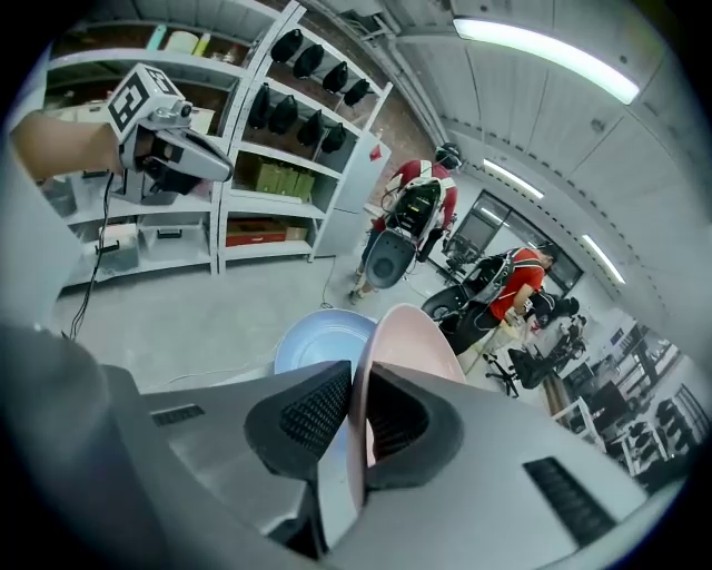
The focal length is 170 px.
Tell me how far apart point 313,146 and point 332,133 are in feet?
2.453

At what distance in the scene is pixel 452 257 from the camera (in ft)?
14.702

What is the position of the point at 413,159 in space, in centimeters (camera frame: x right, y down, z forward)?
(110.3, -239.2, 289.3)

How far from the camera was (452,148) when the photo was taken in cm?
94.8

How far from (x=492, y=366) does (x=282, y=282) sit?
2920mm

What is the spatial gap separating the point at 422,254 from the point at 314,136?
3539 mm

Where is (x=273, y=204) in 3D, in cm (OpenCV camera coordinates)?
(-74.3, -65.2, 131.5)

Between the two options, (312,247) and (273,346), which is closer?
(273,346)

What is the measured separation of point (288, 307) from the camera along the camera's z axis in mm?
1338

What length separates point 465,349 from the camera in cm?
131.8

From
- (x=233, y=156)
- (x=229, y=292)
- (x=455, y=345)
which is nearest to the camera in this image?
(x=233, y=156)

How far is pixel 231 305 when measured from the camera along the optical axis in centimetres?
108.2

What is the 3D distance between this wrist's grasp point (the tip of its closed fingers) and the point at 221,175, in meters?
0.251

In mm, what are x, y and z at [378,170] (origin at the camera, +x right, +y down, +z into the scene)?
(234, -1236, 1734)

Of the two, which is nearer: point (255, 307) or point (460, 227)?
point (255, 307)

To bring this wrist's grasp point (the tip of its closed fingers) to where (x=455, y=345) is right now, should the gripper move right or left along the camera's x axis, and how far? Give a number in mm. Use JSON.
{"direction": "right", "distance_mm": 876}

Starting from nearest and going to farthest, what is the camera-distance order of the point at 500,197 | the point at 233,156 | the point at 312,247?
the point at 233,156, the point at 312,247, the point at 500,197

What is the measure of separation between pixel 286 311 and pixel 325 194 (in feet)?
3.967

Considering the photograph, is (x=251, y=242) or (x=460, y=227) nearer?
(x=251, y=242)

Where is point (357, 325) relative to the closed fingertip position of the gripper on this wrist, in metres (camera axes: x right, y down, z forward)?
(0.006, 0.053, 0.268)

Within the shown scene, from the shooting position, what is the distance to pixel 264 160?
119.6 cm

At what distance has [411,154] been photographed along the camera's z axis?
274.7cm

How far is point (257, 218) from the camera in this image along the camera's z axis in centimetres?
158.9

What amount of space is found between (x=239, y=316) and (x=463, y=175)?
562.1cm

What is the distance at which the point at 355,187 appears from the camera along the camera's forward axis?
1.703 metres

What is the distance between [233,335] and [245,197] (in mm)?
1079

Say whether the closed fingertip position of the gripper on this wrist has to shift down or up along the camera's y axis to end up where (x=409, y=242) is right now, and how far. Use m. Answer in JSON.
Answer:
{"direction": "up", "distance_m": 0.328}
